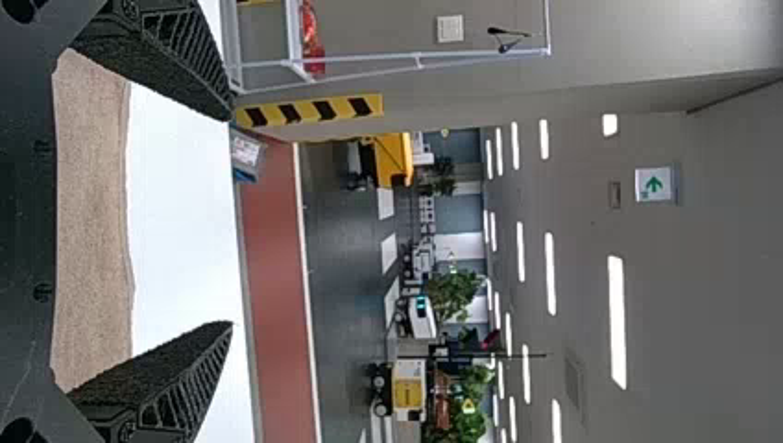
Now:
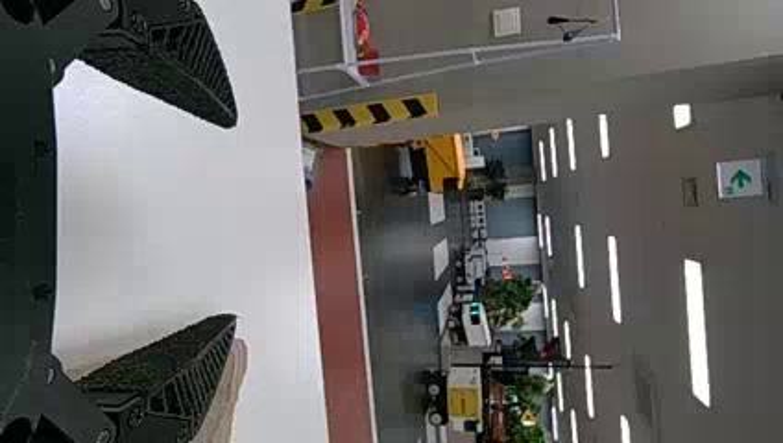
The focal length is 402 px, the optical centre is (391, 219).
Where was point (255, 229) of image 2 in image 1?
[176, 238]
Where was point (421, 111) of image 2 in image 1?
[367, 110]
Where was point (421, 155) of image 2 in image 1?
[370, 152]
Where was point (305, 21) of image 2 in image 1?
[249, 13]
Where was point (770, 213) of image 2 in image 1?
[677, 216]
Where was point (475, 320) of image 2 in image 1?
[421, 313]
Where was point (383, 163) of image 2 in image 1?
[331, 158]
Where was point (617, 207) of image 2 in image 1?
[554, 206]
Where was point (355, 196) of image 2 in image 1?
[302, 191]
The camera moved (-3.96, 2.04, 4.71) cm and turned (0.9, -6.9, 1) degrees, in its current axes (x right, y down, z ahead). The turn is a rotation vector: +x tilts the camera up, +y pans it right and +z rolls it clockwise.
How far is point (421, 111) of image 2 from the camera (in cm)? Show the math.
In image 1: (367, 110)
Lens distortion: small
Without the rotation = (367, 110) rotated by (-0.9, 6.9, -1) degrees = (414, 117)
Parallax in x = 414 − 421 = -7 px, too small to triangulate
Estimated depth ≈ 203.3 cm
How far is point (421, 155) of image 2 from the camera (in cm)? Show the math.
In image 1: (370, 152)
Lens distortion: small
Without the rotation = (370, 152) rotated by (-0.9, 6.9, -1) degrees = (417, 158)
Parallax in x = 417 − 421 = -4 px, too small to triangulate
Estimated depth ≈ 465.7 cm
